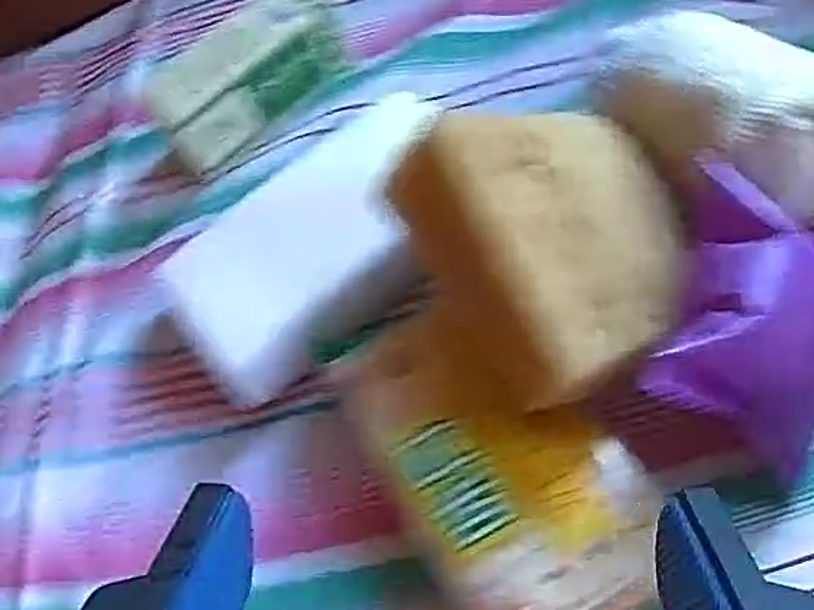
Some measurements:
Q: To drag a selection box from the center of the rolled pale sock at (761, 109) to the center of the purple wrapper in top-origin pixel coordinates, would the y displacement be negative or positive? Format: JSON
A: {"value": "positive"}
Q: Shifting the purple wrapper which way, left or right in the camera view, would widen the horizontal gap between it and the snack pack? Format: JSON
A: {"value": "right"}
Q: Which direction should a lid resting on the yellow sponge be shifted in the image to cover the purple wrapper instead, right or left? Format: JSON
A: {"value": "right"}
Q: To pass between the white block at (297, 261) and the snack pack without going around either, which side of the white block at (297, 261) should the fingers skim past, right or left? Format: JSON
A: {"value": "right"}
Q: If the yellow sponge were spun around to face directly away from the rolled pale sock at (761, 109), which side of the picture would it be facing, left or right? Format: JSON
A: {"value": "left"}
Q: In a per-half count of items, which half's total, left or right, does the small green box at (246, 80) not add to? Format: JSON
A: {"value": "right"}
